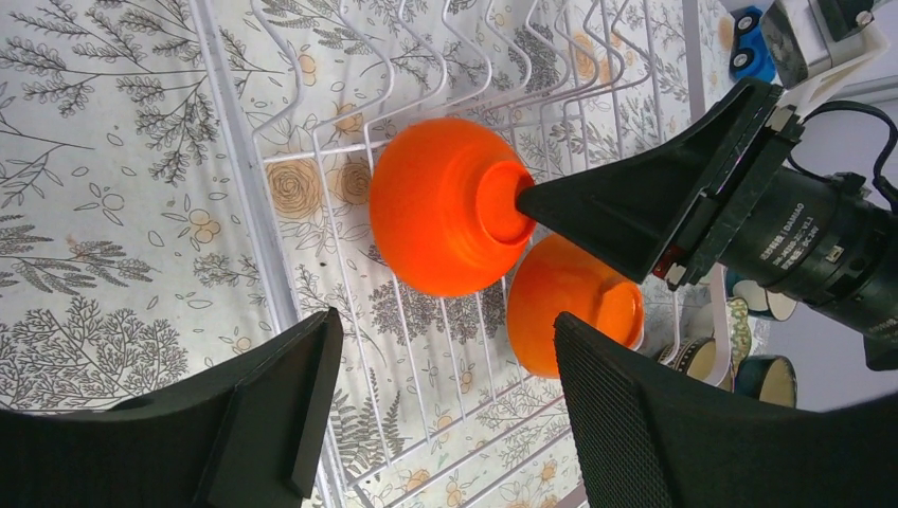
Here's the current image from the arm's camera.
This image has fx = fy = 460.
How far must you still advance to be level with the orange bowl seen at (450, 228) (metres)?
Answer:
0.083 m
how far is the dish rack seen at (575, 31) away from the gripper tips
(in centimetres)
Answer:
35.1 cm
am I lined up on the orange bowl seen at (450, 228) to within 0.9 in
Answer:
No
